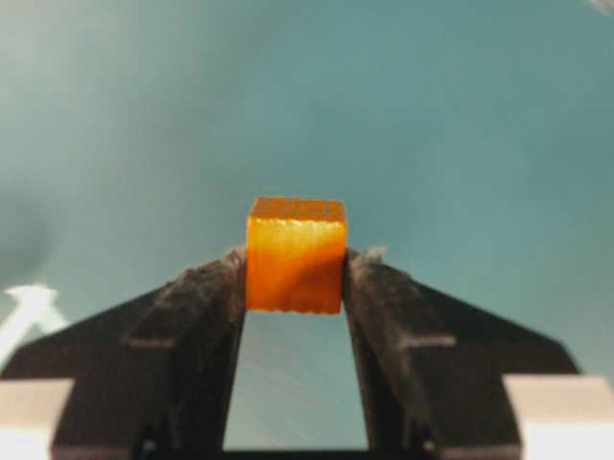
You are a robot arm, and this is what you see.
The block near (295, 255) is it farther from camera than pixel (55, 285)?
nope
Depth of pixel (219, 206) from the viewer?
0.322 m
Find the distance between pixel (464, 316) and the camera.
0.102 m
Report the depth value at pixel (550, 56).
0.292 m
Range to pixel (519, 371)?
0.081 m
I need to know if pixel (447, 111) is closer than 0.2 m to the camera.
nope
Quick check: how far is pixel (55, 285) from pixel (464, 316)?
0.287 m
